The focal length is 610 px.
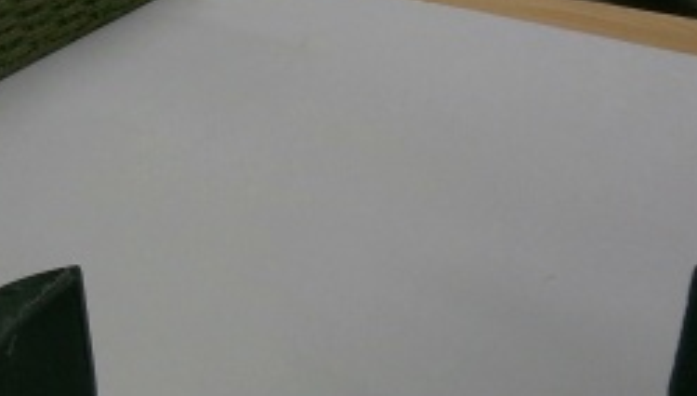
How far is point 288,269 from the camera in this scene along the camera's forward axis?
0.282 metres

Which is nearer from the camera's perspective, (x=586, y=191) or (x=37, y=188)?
(x=586, y=191)

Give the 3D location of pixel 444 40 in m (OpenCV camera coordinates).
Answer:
(0.067, -0.109, 0.437)

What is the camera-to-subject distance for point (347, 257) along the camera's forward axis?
0.285 meters

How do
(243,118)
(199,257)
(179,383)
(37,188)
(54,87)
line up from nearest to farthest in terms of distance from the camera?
(179,383) < (199,257) < (37,188) < (243,118) < (54,87)

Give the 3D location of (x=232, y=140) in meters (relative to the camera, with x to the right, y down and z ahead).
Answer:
(-0.070, -0.034, 0.366)

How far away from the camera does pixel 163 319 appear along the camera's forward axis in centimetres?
26.3

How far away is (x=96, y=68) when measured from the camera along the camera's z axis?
1.477 feet

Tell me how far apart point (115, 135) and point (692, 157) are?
33.0cm

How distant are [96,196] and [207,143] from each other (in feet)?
0.234

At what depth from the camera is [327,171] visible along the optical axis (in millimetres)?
335

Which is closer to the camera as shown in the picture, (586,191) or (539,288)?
(539,288)

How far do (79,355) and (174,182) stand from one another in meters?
0.259

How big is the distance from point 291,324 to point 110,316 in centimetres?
8.4

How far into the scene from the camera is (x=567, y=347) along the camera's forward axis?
23.8cm

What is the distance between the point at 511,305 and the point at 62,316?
206 mm

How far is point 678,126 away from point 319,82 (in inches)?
8.43

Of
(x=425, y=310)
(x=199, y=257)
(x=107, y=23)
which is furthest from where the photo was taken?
(x=107, y=23)

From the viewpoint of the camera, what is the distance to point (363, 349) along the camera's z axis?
24.4 cm

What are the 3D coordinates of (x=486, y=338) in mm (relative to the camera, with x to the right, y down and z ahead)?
(56, 57, 244)

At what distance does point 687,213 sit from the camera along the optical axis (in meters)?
0.290

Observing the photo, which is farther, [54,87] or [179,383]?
[54,87]

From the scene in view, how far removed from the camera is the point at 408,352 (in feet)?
0.792
